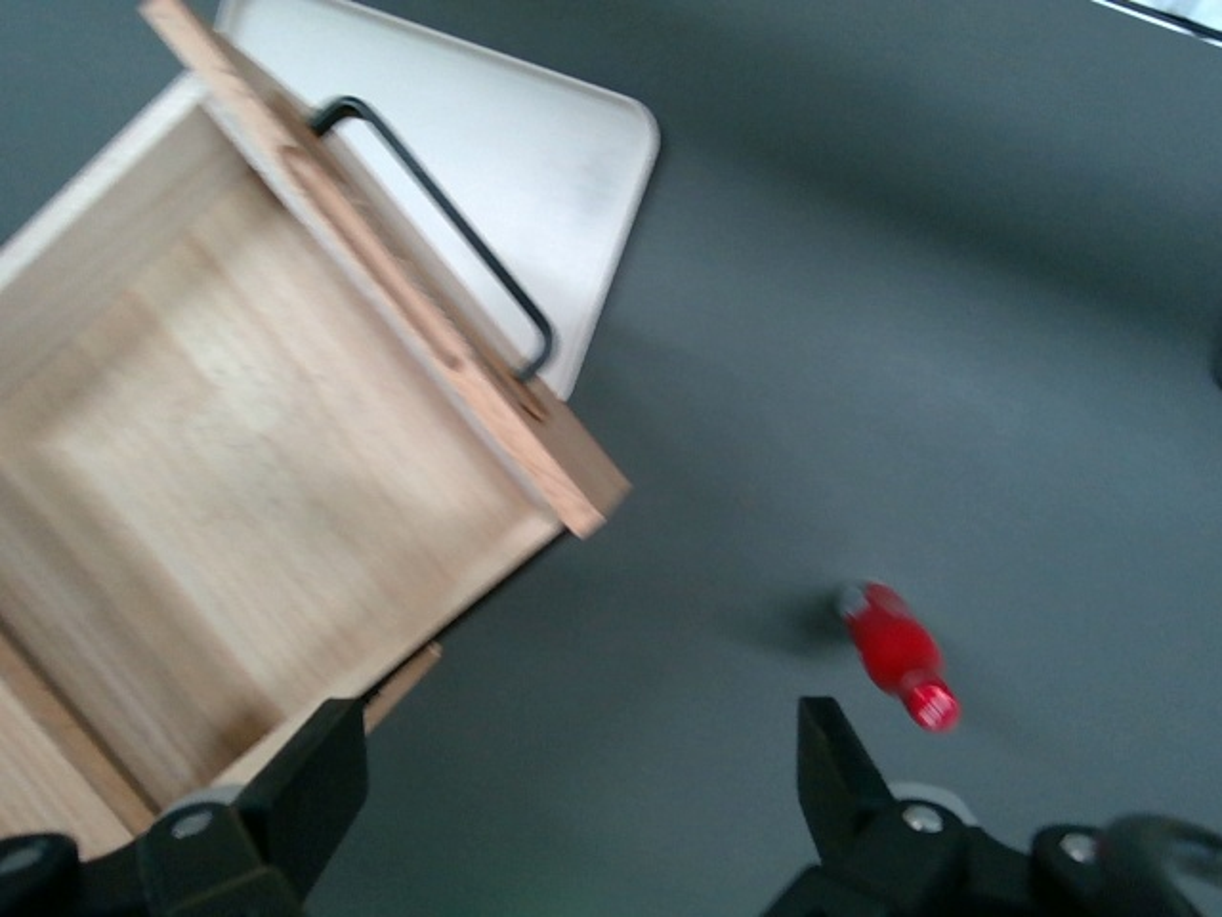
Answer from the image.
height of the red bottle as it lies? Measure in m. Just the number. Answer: 0.193
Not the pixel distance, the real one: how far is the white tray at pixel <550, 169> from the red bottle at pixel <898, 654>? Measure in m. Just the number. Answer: 0.451
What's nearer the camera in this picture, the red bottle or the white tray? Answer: red bottle
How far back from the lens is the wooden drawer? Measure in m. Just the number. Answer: 0.416
